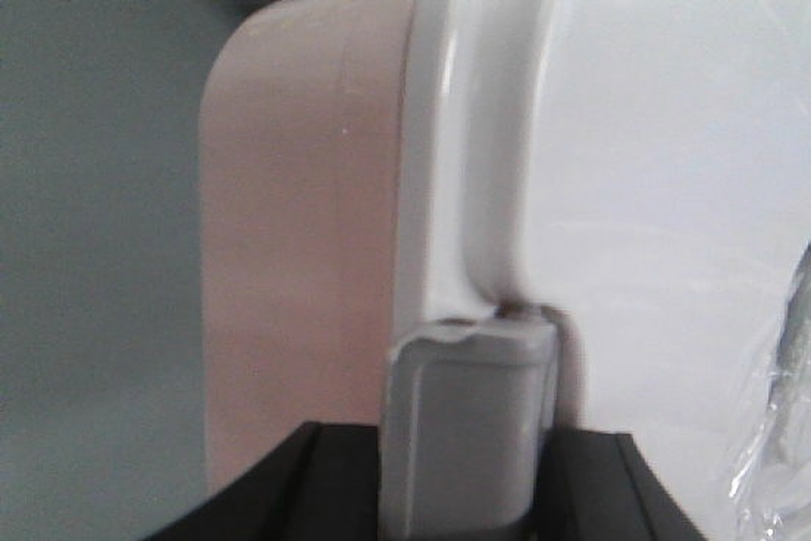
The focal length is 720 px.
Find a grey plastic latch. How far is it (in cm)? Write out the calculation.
Position in the image: (472, 385)
Edge pixels: (467, 531), (471, 324)
Apparent size = √((471 − 467)² + (531 − 324)²) = 207 px
Real size ≈ 2.7 cm
Depth = focal length × real size / apparent size = 720 × 2.7 / 207 = 9.4 cm
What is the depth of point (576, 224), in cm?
10.6
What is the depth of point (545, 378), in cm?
9.9
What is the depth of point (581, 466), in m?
0.098
